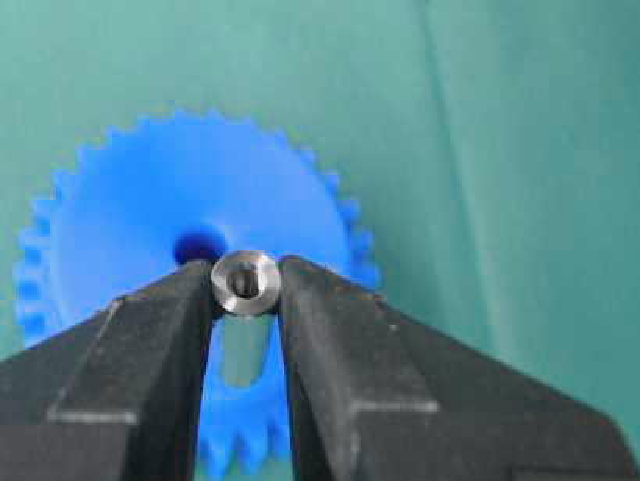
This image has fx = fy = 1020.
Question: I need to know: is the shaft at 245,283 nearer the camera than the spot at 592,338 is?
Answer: Yes

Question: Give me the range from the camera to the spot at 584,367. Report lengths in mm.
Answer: 279 mm

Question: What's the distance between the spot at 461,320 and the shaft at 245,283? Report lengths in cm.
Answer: 12.8 cm

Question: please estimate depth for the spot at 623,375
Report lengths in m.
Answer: 0.280 m

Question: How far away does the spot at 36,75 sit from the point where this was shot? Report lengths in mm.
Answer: 280 mm

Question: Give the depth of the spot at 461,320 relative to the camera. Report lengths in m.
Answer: 0.278 m

